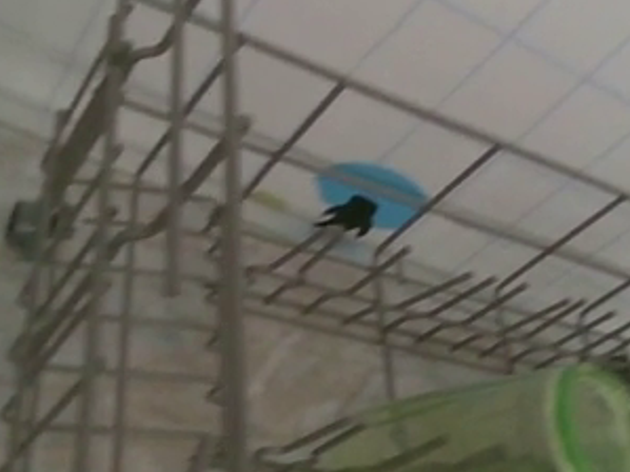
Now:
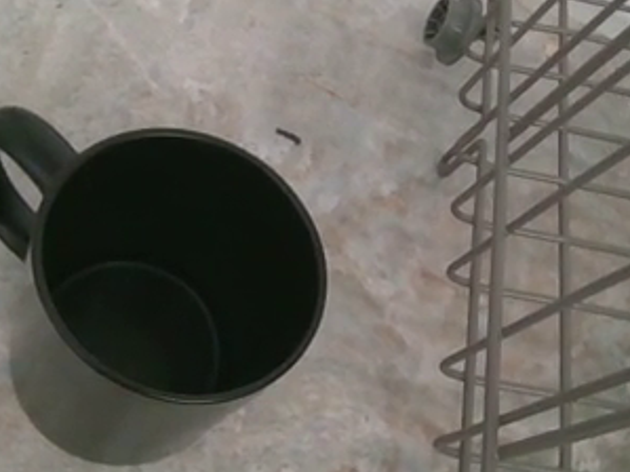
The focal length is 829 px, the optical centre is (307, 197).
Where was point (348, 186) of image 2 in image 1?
out of view
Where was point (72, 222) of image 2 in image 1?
out of view
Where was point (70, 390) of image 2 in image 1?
out of view
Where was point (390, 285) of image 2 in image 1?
out of view
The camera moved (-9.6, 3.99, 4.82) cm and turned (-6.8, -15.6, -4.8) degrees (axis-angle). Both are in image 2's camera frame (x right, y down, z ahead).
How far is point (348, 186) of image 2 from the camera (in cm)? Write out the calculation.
In image 1: out of view, so can't triangulate
Depth ≈ 37.6 cm
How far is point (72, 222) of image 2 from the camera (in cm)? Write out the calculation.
In image 1: out of view, so can't triangulate
Depth ≈ 25.1 cm
